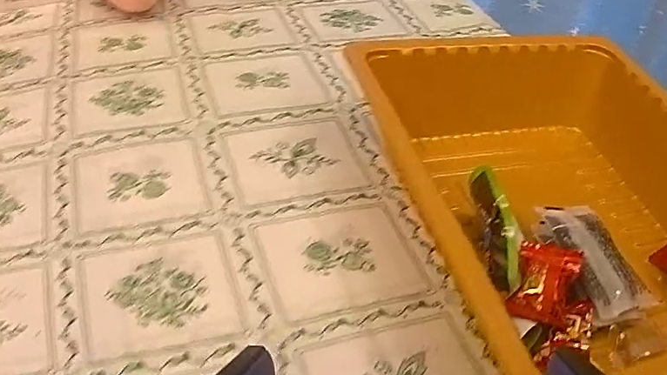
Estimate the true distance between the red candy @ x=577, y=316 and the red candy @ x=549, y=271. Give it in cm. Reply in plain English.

The Euclidean distance from the red candy @ x=577, y=316 to the red candy @ x=549, y=271 measures 3.0 cm.

